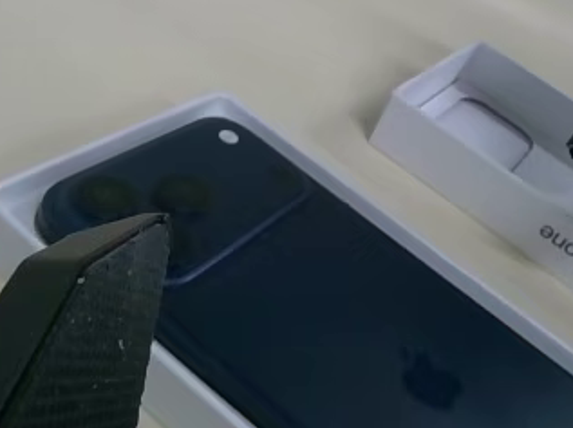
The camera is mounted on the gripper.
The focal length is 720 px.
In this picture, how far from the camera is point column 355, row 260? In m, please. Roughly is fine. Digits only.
0.20

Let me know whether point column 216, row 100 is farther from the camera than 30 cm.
no

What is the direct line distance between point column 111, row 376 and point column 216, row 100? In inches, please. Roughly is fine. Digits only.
6

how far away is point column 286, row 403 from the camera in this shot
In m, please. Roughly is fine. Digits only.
0.16

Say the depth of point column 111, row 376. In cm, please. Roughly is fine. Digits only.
8

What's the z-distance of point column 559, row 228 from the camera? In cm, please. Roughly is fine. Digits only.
25

